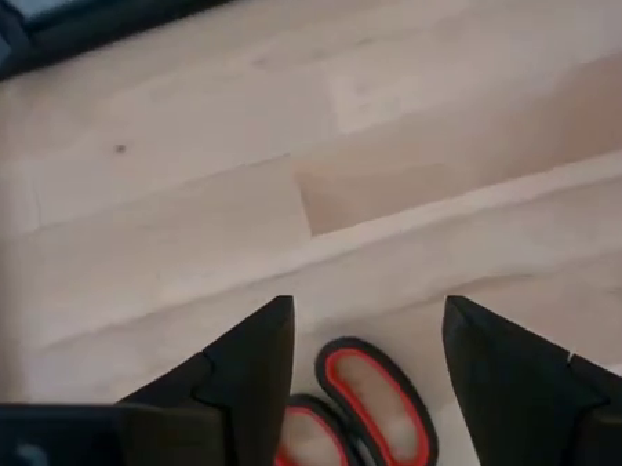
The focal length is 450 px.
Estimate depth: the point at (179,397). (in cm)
6.0

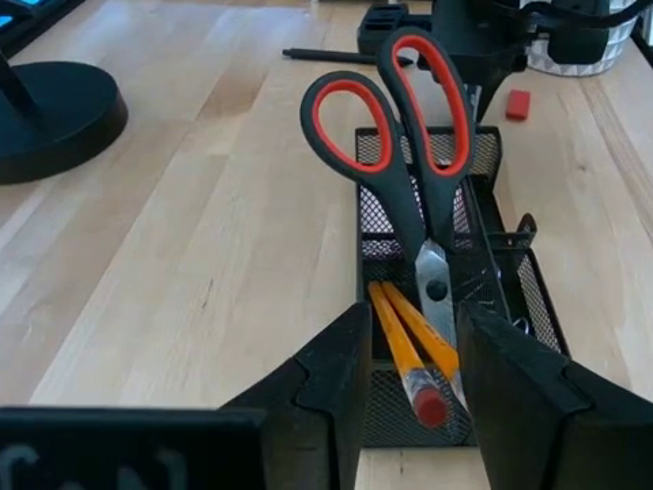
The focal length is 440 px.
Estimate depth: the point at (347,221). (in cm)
32.8

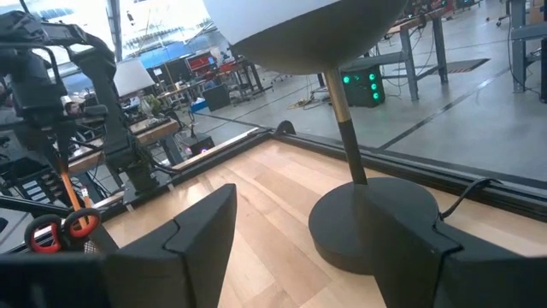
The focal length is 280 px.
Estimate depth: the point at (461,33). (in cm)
498.7

